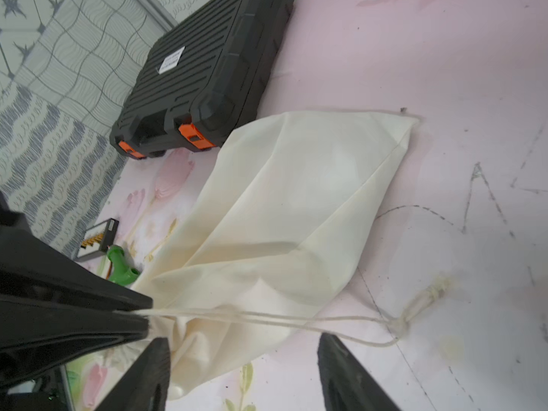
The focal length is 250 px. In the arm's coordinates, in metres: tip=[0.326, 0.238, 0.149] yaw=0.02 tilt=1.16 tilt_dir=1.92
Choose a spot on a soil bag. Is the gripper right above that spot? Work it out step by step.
Soil bag: at (294, 204)
Going straight down, the gripper lands at: (354, 370)
Error right in the picture ≈ -0.006 m
Error up in the picture ≈ 0.108 m
Picture right, in the arm's axes = (cos(yaw), sin(yaw)) = (cos(0.02), sin(0.02)) = (1.000, 0.020)
Picture up, in the arm's axes = (-sin(yaw), cos(yaw)) = (-0.020, 1.000)
Move = error right * picture right + error up * picture up = -0.006 * (1.000, 0.020) + 0.108 * (-0.020, 1.000) = (-0.008, 0.108) m
Target = tip + move = (0.326, 0.238) + (-0.008, 0.108) = (0.318, 0.346) m
Distance to move = sqrt((-0.008)^2 + 0.108^2) = 0.108 m
Lined up (within 0.02 m)? 0.108 >= 0.02, so no
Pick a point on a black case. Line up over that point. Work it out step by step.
Black case: at (216, 54)
Going straight down, the gripper lands at: (354, 370)
Error right in the picture ≈ -0.079 m
Error up in the picture ≈ 0.354 m
Picture right, in the arm's axes = (cos(yaw), sin(yaw)) = (cos(0.02), sin(0.02)) = (1.000, 0.020)
Picture up, in the arm's axes = (-sin(yaw), cos(yaw)) = (-0.020, 1.000)
Move = error right * picture right + error up * picture up = -0.079 * (1.000, 0.020) + 0.354 * (-0.020, 1.000) = (-0.086, 0.352) m
Target = tip + move = (0.326, 0.238) + (-0.086, 0.352) = (0.240, 0.590) m
Distance to move = sqrt((-0.086)^2 + 0.352^2) = 0.362 m
Lined up already (within 0.02 m)? 0.362 >= 0.02, so no
